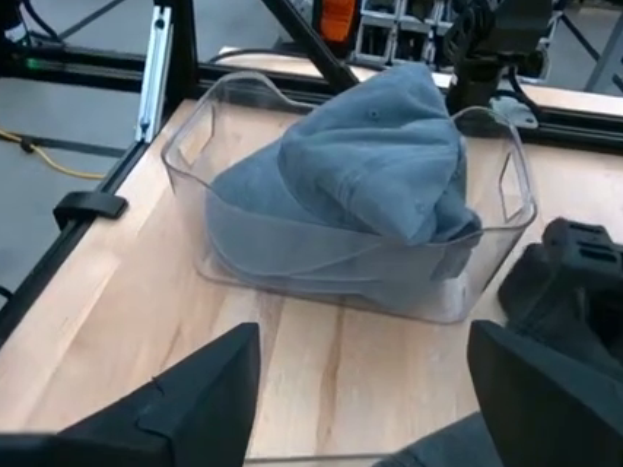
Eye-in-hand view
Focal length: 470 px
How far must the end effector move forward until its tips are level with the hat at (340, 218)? Estimated 7.7 inches.
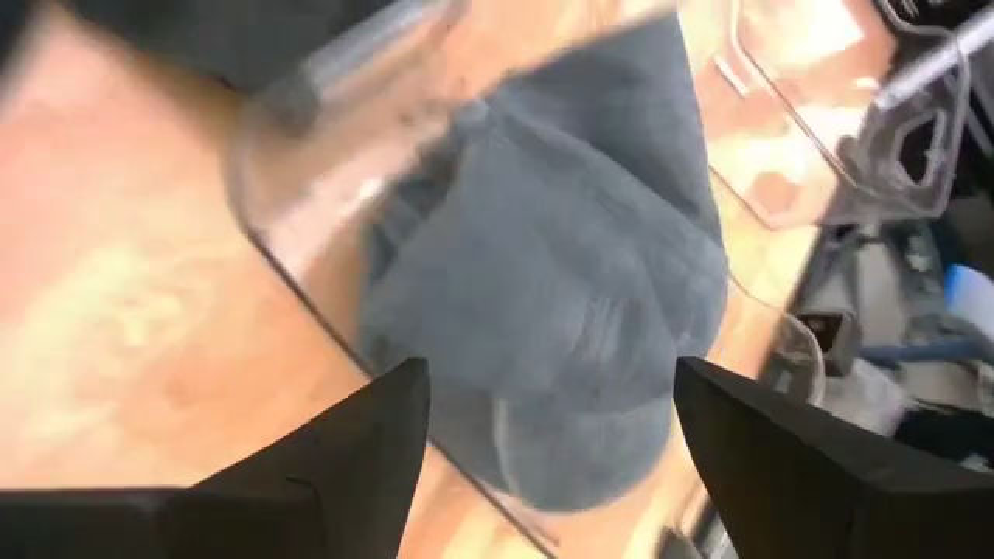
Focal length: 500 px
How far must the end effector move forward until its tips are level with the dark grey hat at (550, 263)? Estimated 3.1 inches.
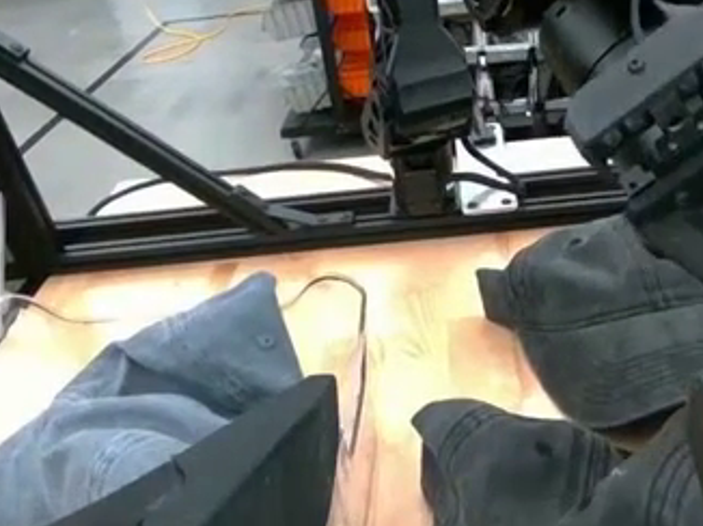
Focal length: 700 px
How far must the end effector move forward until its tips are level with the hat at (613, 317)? Estimated 12.7 inches.
